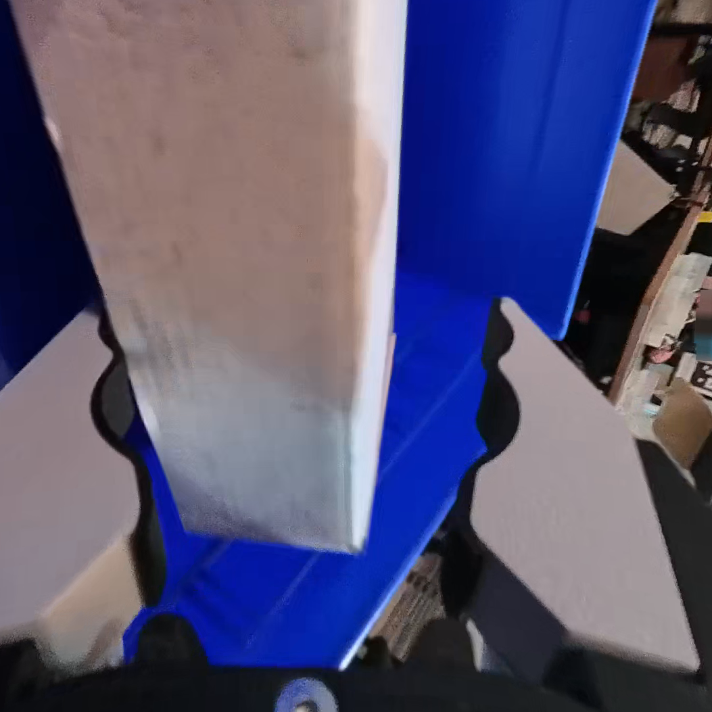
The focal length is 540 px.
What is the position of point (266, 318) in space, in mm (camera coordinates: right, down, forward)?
(-18, -7, 104)

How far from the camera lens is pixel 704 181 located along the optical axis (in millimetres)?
3667

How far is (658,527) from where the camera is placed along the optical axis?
77 mm

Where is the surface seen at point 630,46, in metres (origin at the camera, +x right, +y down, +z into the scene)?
(0.089, -0.103, 0.185)

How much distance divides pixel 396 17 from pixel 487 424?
80mm

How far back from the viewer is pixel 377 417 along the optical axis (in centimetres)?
15.5

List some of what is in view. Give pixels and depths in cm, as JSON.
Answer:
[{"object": "white mailer box", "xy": [222, 145], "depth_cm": 8.5}, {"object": "blue bin", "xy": [503, 39], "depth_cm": 20.2}]

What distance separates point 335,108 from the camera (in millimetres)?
81

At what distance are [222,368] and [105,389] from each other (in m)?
0.03

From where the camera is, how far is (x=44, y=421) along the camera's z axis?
0.08 m

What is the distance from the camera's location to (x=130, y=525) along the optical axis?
0.228 feet

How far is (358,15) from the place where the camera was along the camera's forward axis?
75mm

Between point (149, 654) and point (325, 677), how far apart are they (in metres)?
0.02

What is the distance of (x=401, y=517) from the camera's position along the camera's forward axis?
19.3 cm
